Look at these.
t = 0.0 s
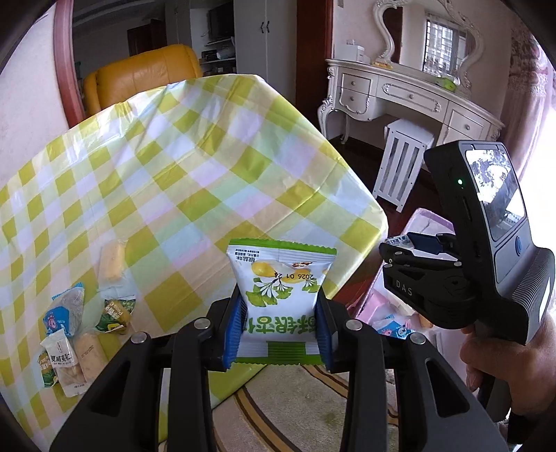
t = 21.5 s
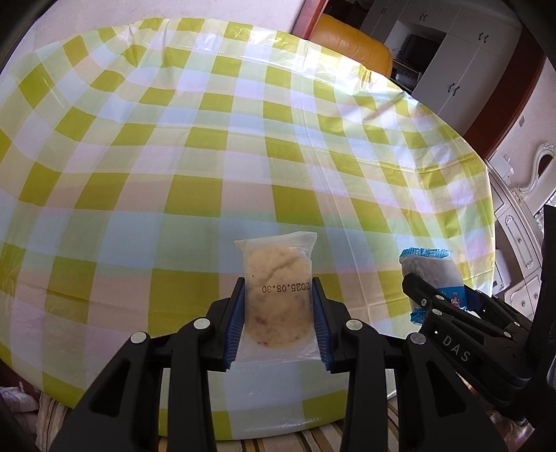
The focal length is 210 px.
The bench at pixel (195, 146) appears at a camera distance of 25.1cm.
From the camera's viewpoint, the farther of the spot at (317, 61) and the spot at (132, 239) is the spot at (317, 61).
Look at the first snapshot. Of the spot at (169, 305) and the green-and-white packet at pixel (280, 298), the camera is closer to the green-and-white packet at pixel (280, 298).
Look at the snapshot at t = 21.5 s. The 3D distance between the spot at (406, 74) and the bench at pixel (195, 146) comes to 291.3cm.
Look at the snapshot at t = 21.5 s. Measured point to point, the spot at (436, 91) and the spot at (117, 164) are 243.3cm apart.
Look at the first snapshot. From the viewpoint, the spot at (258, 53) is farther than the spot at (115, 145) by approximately 113.1cm.
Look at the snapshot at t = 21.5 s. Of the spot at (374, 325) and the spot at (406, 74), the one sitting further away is the spot at (406, 74).
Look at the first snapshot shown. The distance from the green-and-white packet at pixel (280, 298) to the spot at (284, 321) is 1.2cm.
